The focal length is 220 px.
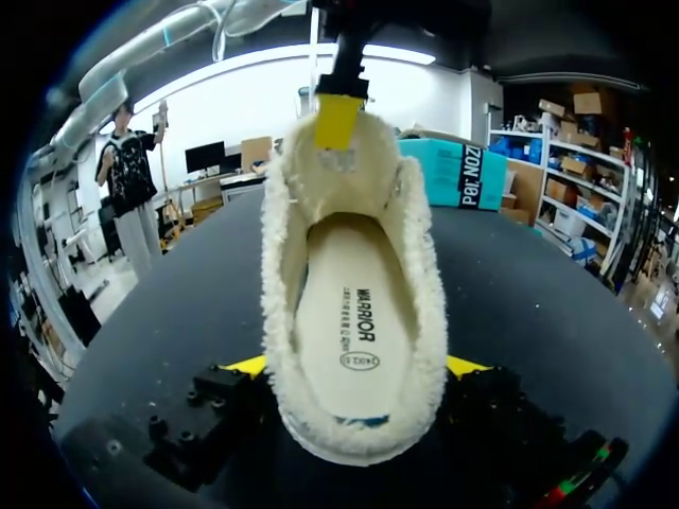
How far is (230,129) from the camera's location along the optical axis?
2.37 m

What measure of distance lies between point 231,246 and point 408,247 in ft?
0.83

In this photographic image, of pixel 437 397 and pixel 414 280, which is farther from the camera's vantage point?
pixel 414 280

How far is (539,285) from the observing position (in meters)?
0.18

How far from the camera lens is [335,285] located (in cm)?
13.4

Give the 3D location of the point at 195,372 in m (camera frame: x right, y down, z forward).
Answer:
(-0.100, 0.065, 0.104)

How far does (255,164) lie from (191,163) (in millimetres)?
1586

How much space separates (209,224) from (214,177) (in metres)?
2.60

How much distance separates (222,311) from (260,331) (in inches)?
1.79

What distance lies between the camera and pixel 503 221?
1.303 ft

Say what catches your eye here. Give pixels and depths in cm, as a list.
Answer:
- insole [355,317]: 11.4 cm

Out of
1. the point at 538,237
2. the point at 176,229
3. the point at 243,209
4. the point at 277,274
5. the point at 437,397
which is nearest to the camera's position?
the point at 437,397

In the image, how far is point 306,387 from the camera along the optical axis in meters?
0.07

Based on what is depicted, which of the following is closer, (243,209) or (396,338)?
(396,338)

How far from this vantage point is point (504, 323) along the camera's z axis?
0.14m

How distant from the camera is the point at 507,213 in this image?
150.0 cm

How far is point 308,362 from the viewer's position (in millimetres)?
84

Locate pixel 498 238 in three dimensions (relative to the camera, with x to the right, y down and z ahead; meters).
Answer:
(0.232, -0.053, 0.302)
